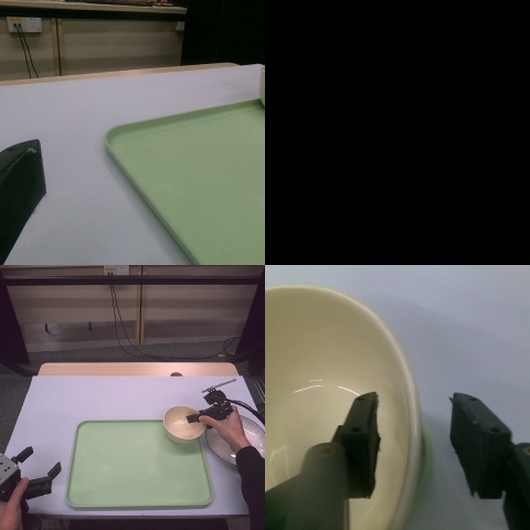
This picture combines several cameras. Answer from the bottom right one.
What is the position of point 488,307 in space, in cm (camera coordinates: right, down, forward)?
(5.5, -5.5, 14.6)

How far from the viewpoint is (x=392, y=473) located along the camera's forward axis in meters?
0.102

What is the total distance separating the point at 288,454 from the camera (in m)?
0.119

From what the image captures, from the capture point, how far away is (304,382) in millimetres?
123

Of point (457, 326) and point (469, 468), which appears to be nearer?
point (469, 468)

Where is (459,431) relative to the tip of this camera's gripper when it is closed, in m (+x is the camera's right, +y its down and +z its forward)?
(0.016, 0.006, -0.022)

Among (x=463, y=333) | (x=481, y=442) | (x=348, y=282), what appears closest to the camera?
(x=481, y=442)

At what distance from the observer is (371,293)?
170 mm

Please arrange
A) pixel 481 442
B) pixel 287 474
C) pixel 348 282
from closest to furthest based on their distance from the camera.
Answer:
1. pixel 481 442
2. pixel 287 474
3. pixel 348 282

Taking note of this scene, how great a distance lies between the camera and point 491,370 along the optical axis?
133 millimetres

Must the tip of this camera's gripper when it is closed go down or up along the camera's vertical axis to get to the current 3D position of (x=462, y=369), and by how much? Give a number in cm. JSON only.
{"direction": "up", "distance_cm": 2.2}

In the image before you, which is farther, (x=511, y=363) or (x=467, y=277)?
(x=467, y=277)

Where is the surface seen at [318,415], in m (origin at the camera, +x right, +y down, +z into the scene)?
(-0.041, 0.010, 0.124)

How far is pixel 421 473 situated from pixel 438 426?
0.026 m

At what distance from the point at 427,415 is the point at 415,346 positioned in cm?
4.5

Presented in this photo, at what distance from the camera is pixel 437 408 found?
13.3cm

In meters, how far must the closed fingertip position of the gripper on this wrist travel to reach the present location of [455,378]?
0.039

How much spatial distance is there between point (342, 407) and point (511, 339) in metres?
0.101

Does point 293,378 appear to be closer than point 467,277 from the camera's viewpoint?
Yes

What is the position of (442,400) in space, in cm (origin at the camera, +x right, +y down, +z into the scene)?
(2.5, 0.2, 13.4)

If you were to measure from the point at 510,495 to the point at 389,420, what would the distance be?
55mm

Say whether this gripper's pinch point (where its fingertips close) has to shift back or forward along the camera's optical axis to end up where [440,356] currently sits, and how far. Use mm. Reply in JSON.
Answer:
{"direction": "forward", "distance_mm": 30}

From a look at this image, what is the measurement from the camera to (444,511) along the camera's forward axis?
0.116 metres

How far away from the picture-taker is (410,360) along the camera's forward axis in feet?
0.480

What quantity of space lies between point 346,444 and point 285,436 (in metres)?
0.071

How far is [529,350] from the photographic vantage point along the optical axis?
13.2 cm

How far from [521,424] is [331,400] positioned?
0.097m
